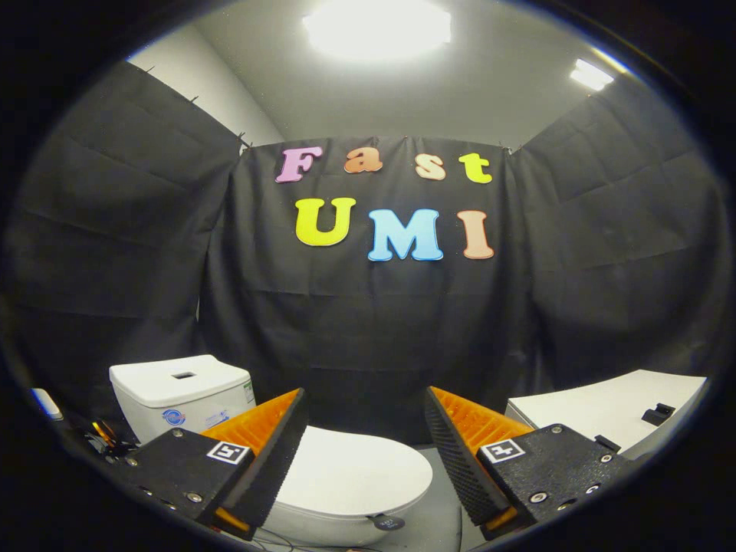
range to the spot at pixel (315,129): 100 inches
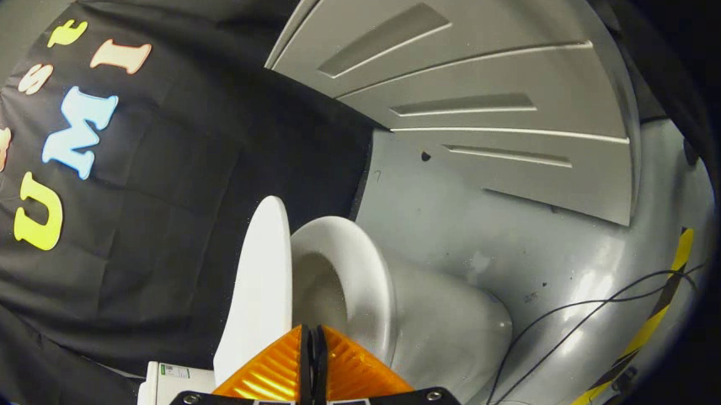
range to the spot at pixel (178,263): 34 inches
